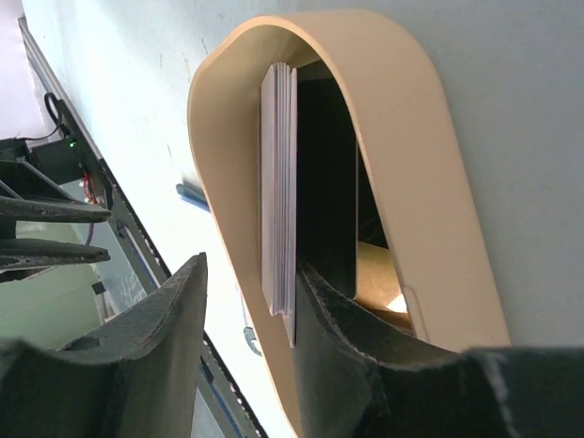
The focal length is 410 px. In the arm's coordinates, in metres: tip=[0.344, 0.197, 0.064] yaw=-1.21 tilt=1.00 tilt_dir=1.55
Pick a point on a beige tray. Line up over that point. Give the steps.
Beige tray: at (372, 55)
Where the gripper would land: (266, 253)
Offset right in the image ≈ 0.023 m
Offset up in the image ≈ 0.073 m
Image right, in the arm's axes = (cos(yaw), sin(yaw)) = (cos(-1.21), sin(-1.21)) = (0.353, -0.936)
Image up, in the arm's axes = (-sin(yaw), cos(yaw)) = (0.936, 0.353)
Move = offset right × image right + offset up × image up = 0.023 × (0.353, -0.936) + 0.073 × (0.936, 0.353) = (0.076, 0.004) m
New position = tip + move = (0.344, 0.197) + (0.076, 0.004) = (0.420, 0.201) m
Distance to move = √(0.076² + 0.004²) = 0.076 m
Lined up to begin with (within 0.02 m)? 0.076 ≥ 0.02, so no
